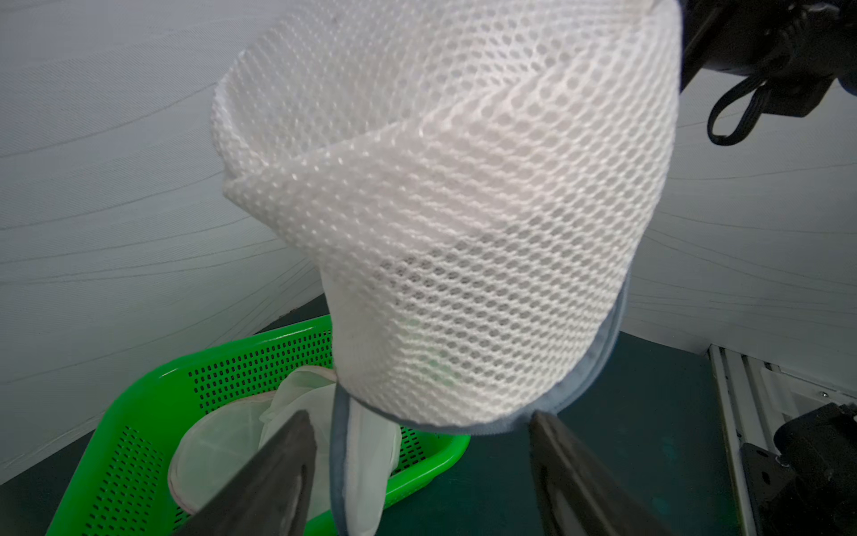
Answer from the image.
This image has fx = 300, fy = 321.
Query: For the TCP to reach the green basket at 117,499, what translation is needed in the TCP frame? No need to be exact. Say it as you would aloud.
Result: left by twenty-nine centimetres; down by twenty-three centimetres; forward by ten centimetres
